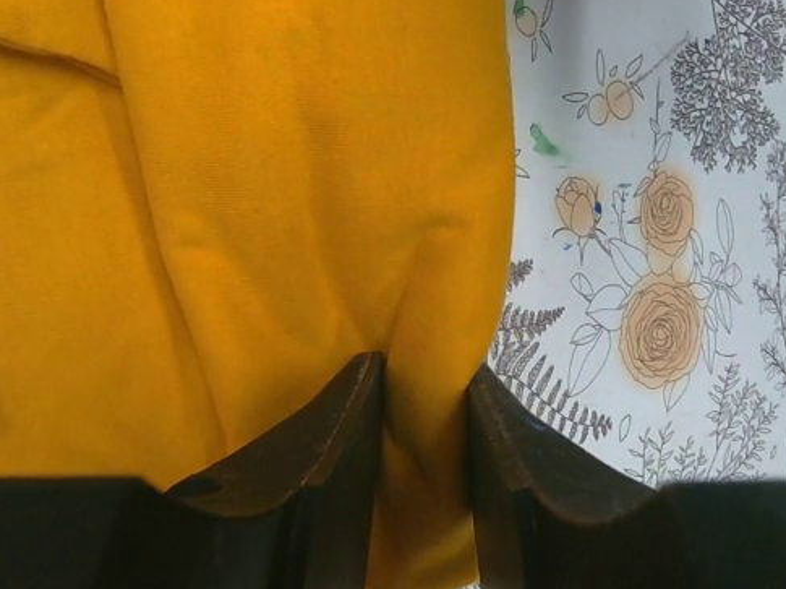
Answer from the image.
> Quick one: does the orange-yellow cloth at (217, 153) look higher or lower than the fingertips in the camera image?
In the camera image, the orange-yellow cloth at (217, 153) appears higher than the fingertips.
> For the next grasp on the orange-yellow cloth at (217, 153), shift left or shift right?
To center on the orange-yellow cloth at (217, 153), the arm must translate left.
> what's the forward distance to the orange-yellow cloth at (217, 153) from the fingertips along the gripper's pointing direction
Moving straight along its axis, the tool tip reaches the level of the orange-yellow cloth at (217, 153) after 0.021 m.
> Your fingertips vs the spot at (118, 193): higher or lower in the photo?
In the photo, the fingertips appear lower than the spot at (118, 193).
